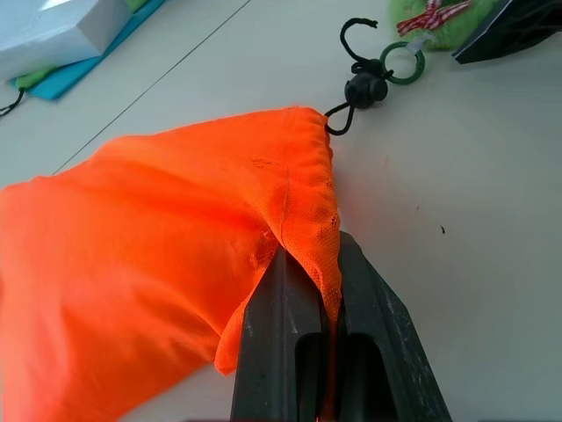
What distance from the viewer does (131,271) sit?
117 mm

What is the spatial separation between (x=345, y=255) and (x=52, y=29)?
42.2cm

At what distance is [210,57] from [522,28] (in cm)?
20.4

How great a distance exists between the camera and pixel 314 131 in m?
0.119

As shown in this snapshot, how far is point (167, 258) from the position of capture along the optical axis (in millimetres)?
113

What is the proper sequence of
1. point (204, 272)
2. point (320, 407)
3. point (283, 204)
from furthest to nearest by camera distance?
1. point (204, 272)
2. point (283, 204)
3. point (320, 407)

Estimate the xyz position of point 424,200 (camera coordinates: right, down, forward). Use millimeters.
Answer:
(56, -5, 135)

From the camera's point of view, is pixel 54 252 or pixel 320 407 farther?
pixel 54 252

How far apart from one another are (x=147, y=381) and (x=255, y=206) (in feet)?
0.256

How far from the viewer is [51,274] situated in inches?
5.31

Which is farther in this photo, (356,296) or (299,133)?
(299,133)

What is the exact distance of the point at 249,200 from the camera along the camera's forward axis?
102mm

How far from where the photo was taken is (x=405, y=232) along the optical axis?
0.427 feet

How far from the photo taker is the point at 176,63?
287mm

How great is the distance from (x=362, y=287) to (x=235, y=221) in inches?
2.16

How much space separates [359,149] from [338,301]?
0.354 ft

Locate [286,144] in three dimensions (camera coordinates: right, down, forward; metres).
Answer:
(0.002, -0.022, 0.115)

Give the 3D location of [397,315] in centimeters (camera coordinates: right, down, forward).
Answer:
(2.2, 1.9, 6.5)

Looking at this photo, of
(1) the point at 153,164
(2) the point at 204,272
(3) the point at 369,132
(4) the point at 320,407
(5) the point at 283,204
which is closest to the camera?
(4) the point at 320,407

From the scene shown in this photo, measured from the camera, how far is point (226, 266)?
0.353ft

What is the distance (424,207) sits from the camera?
0.438ft

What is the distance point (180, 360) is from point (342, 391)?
0.237ft

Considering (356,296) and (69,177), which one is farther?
(69,177)
